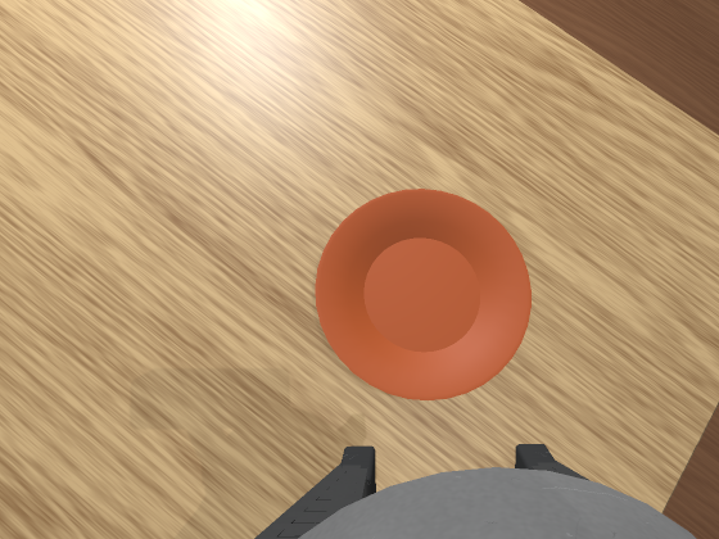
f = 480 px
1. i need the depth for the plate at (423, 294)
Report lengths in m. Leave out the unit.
0.355
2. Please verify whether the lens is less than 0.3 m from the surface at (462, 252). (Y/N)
N
